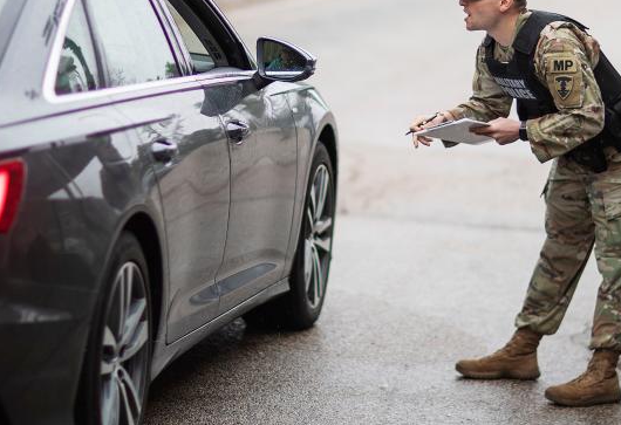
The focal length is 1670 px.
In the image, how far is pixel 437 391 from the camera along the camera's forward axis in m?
6.49

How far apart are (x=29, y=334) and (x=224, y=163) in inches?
63.8

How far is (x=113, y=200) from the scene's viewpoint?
4.55 metres

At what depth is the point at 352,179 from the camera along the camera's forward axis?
485 inches

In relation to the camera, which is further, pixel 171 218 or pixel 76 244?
pixel 171 218

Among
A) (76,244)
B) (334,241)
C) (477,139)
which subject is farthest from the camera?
(334,241)

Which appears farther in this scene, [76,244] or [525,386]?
[525,386]

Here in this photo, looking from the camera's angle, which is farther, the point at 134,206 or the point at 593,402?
the point at 593,402

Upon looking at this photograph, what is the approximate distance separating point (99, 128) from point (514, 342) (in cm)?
267

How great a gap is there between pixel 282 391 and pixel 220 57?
1.30 meters

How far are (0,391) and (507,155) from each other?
980 cm

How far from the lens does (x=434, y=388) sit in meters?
6.54

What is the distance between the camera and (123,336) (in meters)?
4.86

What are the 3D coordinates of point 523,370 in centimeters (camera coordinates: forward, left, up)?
(674, -86, -64)

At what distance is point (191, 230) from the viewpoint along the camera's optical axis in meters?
5.39

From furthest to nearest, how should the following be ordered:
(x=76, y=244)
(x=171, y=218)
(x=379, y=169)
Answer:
(x=379, y=169) > (x=171, y=218) > (x=76, y=244)

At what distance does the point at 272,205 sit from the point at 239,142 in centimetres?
64

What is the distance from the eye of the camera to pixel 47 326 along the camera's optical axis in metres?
4.25

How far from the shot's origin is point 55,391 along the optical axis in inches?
171

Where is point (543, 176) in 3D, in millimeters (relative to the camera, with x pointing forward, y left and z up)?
(12781, -1781, 278)

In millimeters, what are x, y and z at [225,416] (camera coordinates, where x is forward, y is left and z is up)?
(5942, 300, -720)

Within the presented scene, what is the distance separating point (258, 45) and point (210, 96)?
669 mm

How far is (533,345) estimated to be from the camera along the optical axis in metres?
6.74
